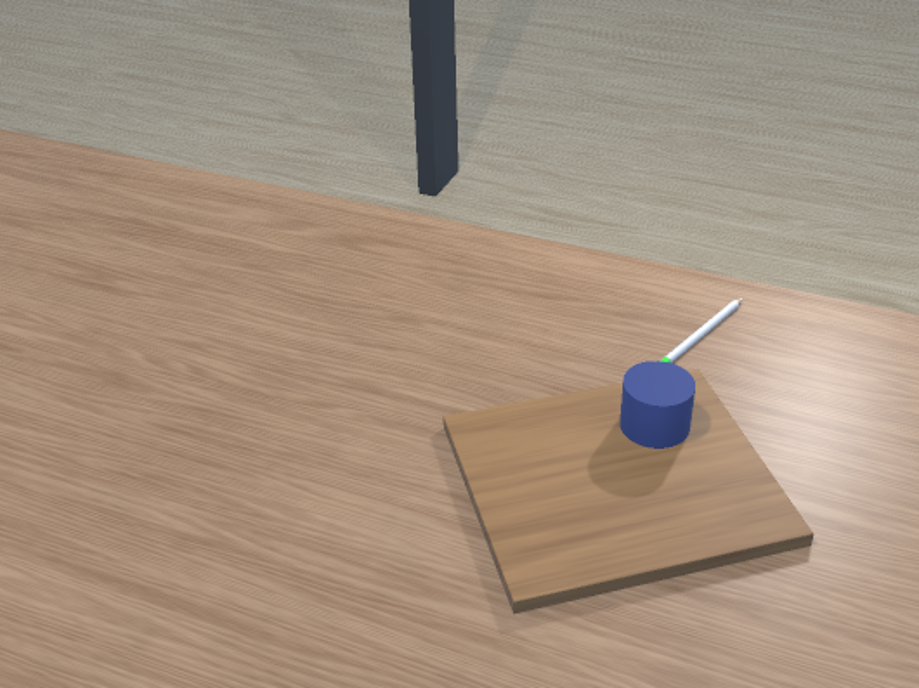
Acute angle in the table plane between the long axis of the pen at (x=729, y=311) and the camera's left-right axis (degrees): 48
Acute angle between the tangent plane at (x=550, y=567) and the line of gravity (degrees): 90
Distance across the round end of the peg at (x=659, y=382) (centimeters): 5.1
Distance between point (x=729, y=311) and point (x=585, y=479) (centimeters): 24.9
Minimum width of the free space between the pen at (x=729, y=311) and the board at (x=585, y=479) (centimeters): 1.6
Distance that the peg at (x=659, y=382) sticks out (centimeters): 4.0
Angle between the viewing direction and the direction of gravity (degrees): 53
